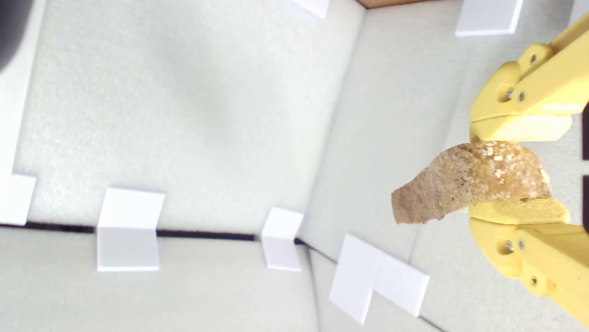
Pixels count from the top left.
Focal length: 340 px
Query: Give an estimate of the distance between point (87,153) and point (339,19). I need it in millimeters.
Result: around 445 mm
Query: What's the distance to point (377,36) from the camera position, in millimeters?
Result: around 590 mm
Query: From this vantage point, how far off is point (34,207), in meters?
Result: around 0.41 m
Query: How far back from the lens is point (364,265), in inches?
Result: around 22 in
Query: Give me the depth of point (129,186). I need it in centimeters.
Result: around 46 cm
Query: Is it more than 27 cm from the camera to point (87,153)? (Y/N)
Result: Y
